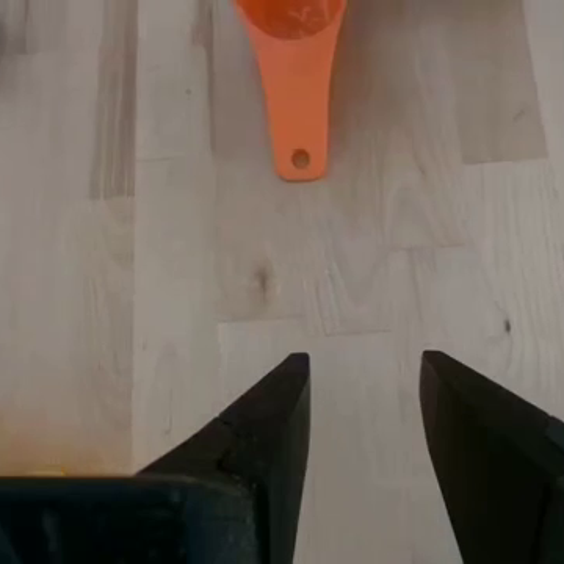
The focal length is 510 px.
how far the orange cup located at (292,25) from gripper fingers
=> 25.7 cm
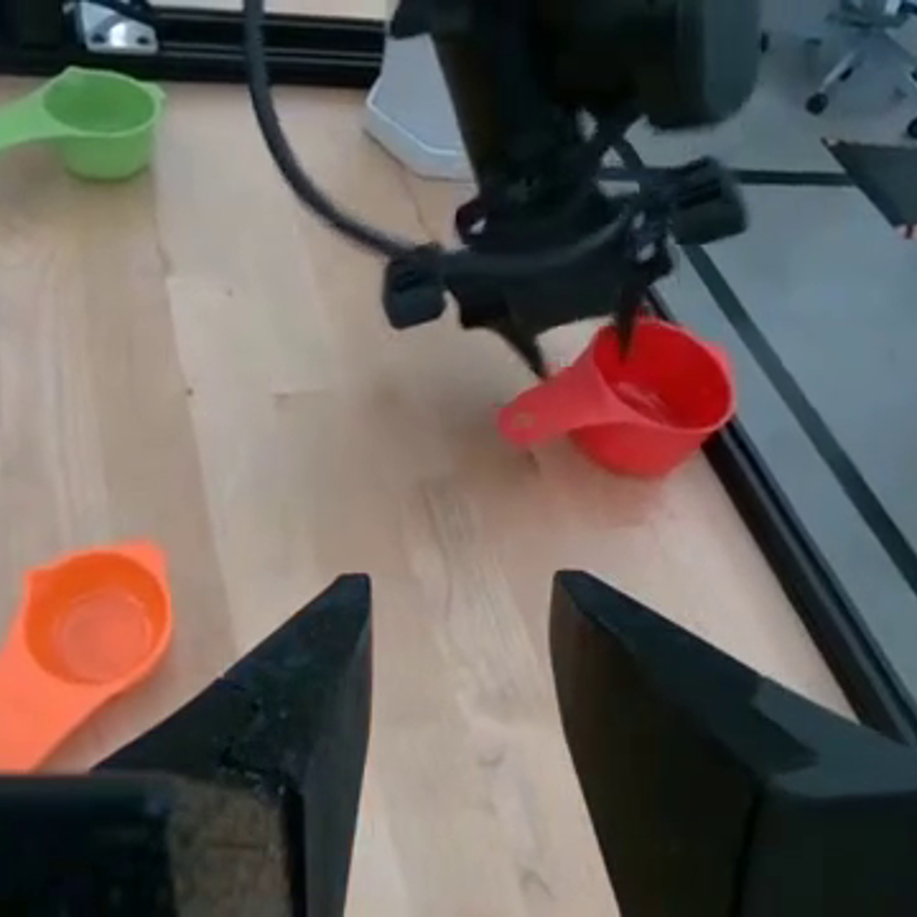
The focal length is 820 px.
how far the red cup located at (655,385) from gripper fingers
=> 42.0 cm
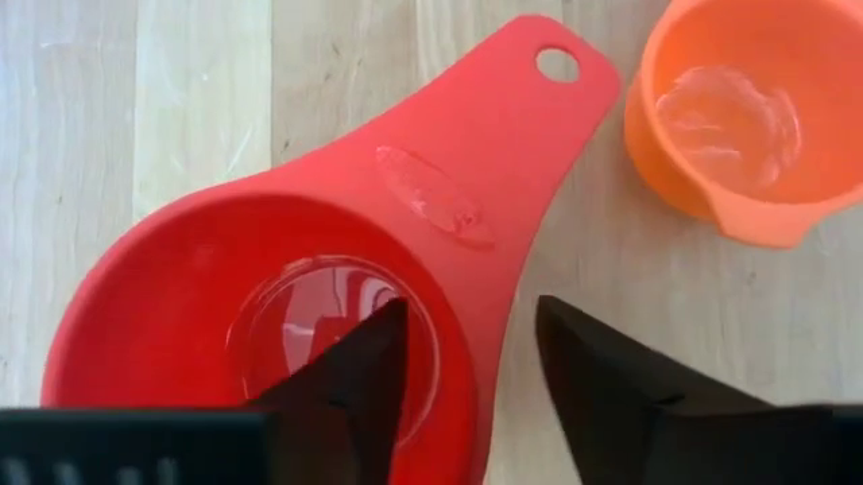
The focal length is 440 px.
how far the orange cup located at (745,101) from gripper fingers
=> 9.9 cm
